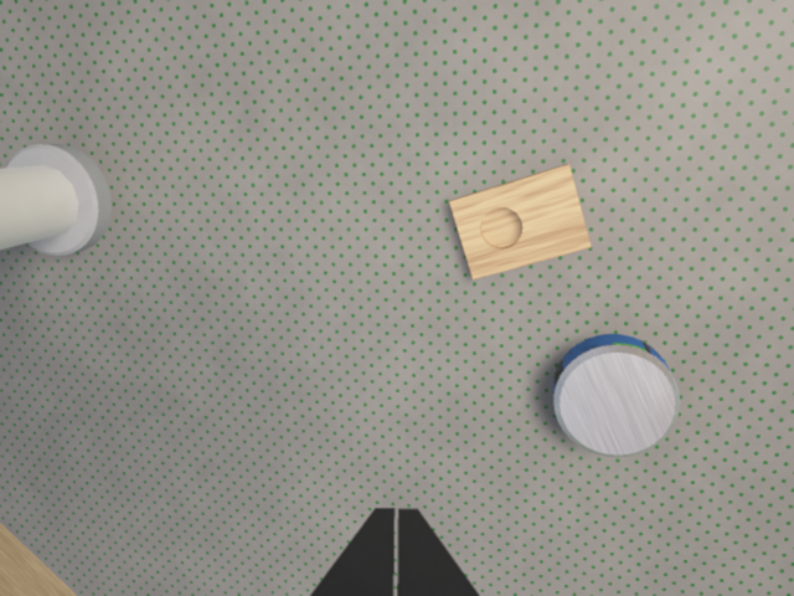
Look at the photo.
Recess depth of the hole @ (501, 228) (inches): 0.3
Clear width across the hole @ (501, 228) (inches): 1.2
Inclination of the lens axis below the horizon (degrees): 71
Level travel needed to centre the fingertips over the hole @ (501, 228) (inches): 0.6
